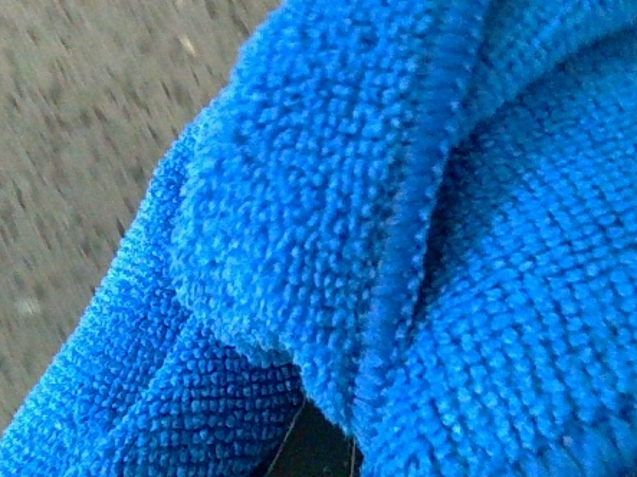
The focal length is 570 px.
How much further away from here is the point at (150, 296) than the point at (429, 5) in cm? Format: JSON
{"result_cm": 3.4}

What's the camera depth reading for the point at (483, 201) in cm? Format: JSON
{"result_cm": 6.2}

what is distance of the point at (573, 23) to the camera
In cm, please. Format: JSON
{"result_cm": 6.5}

